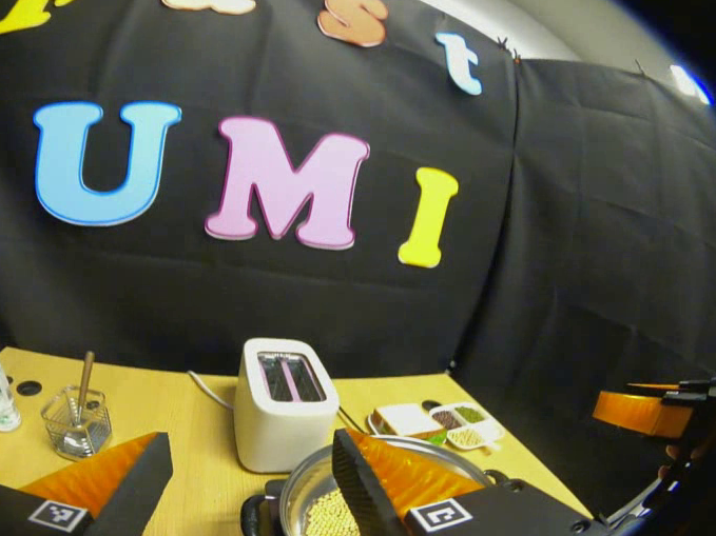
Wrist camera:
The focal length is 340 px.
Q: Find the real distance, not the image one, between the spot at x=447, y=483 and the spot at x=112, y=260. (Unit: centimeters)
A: Approx. 76.2 centimeters.
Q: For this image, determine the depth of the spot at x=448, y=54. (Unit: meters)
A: Approx. 0.851 meters.
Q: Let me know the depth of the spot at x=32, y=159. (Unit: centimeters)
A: Approx. 44.2 centimeters.
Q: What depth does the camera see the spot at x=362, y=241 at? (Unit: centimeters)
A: Approx. 86.3 centimeters.
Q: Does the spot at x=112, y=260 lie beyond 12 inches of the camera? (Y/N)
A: Y.
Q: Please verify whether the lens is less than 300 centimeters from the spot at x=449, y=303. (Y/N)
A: Y.
